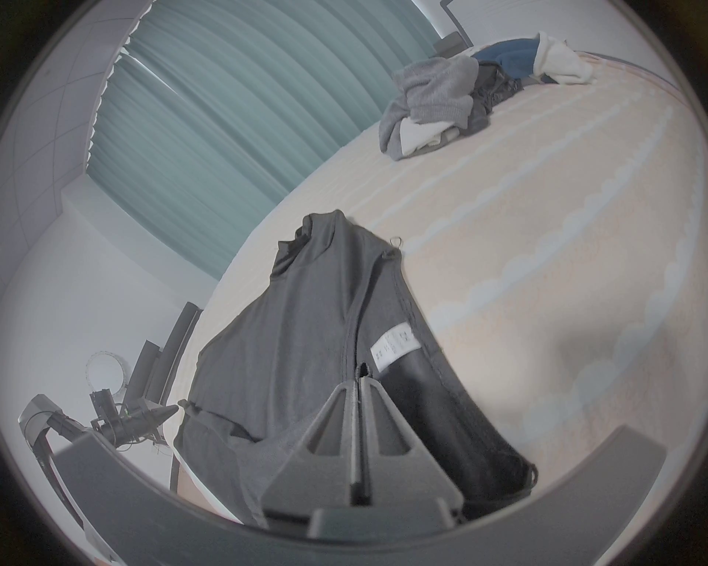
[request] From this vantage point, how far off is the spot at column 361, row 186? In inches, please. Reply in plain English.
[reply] Depth: 13.6 inches.
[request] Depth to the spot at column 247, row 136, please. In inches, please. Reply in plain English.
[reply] Estimated at 43.7 inches.
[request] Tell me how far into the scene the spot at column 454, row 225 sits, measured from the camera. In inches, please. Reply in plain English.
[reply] 5.9 inches.
